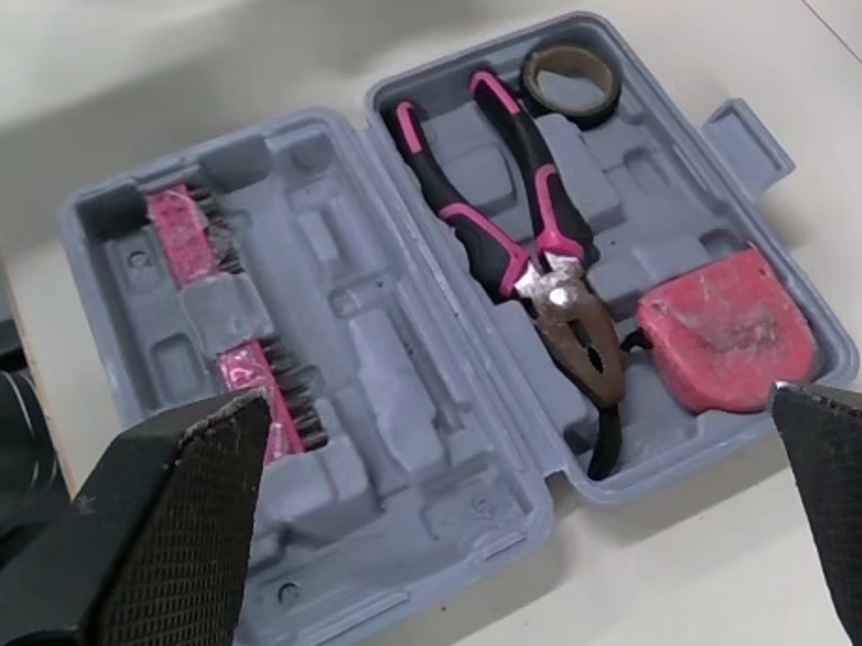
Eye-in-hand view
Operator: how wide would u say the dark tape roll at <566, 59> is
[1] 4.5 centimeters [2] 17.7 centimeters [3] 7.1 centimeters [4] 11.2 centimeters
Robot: [1] 4.5 centimeters
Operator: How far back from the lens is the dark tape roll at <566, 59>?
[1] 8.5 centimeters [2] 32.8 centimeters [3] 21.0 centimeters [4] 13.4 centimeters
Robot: [2] 32.8 centimeters
